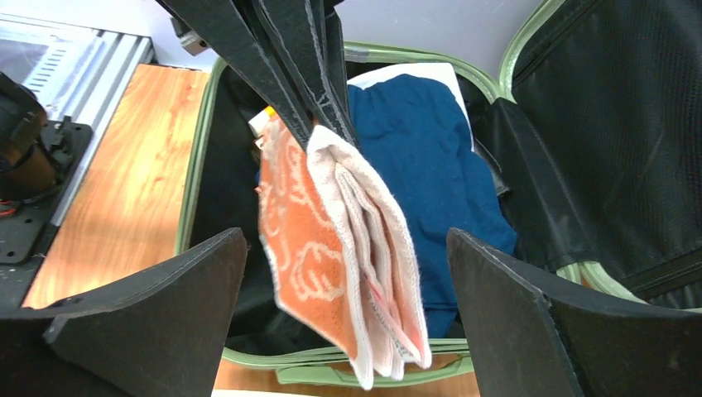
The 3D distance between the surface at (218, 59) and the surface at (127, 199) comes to 211 mm.
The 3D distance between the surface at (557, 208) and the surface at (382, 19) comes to 391 mm.
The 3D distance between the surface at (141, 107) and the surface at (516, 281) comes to 582 mm.
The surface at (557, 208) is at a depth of 408 mm.
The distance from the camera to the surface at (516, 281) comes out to 78 mm.
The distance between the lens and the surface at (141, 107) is 524 mm.
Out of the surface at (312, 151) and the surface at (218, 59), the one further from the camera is the surface at (218, 59).
